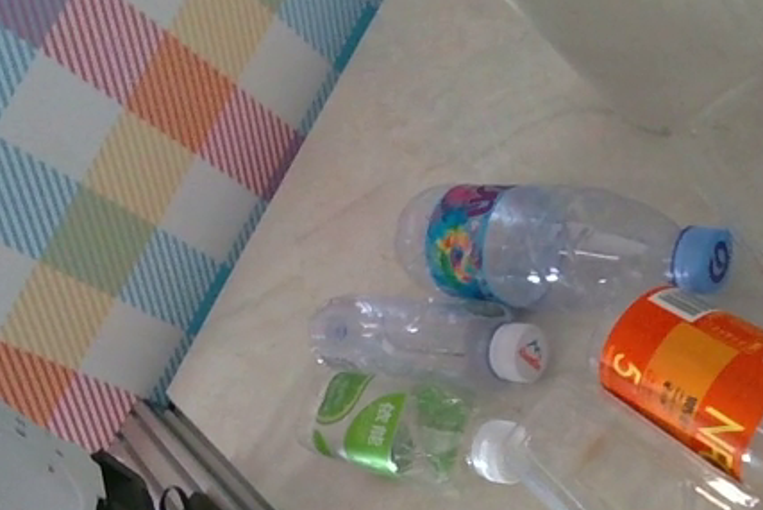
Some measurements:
Query: Is the white cap @ (x=519, y=349) or the blue-capped bottle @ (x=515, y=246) longer in real life?
Result: The blue-capped bottle
Query: If the blue-capped bottle were slid to the white cap @ (x=519, y=349), which way would it move in the image, down or up?
Result: Down
Query: If the camera stays put, does the blue-capped bottle need to go right or left to end up horizontally centred?
Result: Left
